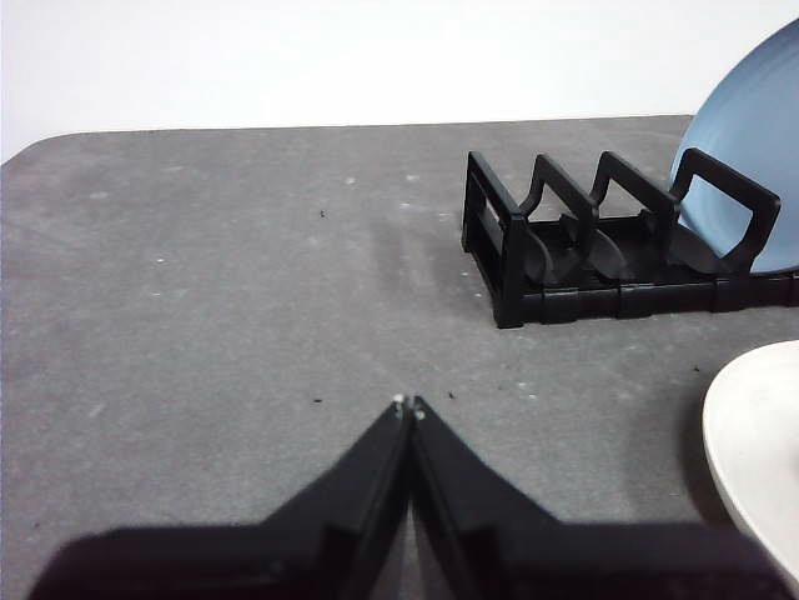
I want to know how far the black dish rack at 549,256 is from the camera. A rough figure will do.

40cm.

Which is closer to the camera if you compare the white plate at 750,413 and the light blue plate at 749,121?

The white plate.

